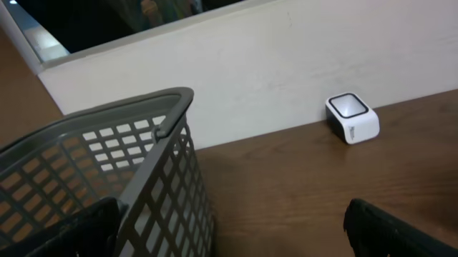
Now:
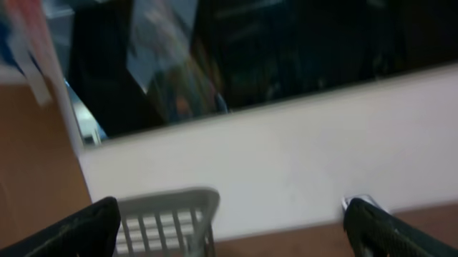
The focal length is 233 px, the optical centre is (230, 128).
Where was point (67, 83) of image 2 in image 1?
out of view
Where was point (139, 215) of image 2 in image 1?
[112, 125]
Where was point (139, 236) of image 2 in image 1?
[115, 144]
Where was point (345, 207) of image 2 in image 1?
[330, 108]
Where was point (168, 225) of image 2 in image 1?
[144, 131]
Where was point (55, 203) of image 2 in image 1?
[25, 124]
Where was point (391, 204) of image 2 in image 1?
[373, 104]
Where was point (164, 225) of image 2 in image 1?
[140, 132]
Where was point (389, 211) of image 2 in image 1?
[371, 111]
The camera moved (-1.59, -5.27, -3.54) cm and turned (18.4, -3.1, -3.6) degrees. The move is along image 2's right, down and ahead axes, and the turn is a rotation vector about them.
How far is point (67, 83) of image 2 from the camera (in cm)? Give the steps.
Same point in image 1: out of view, so can't triangulate
Depth by eye ≈ 73.7 cm
